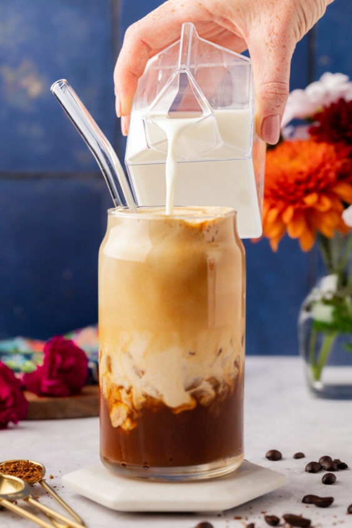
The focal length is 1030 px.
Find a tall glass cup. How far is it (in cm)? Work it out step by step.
Position in the image: (172, 343)
Edge pixels: (172, 478), (176, 208)
Size in pixels = sqrt((176 - 172)^2 + (478 - 208)^2) = 270 px
True size: about 12.9 cm
Depth = focal length * true size / size in pixels = 1030 * 12.9 / 270 = 49.2 cm
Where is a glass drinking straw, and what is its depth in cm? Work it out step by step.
Position in the image: (95, 143)
Edge pixels: (59, 81), (134, 212)
Size in pixels = sqrt((134 - 59)^2 + (212 - 81)^2) = 151 px
True size: about 7.8 cm
Depth = focal length * true size / size in pixels = 1030 * 7.8 / 151 = 53.2 cm
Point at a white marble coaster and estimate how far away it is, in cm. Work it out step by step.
Position in the image: (173, 492)
Edge pixels: (64, 484), (285, 480)
Size in pixels = sqrt((285 - 64)^2 + (484 - 480)^2) = 221 px
True size: about 10.5 cm
Depth = focal length * true size / size in pixels = 1030 * 10.5 / 221 = 48.9 cm
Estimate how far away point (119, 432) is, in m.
0.503
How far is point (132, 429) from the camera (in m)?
0.499
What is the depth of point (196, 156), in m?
0.556
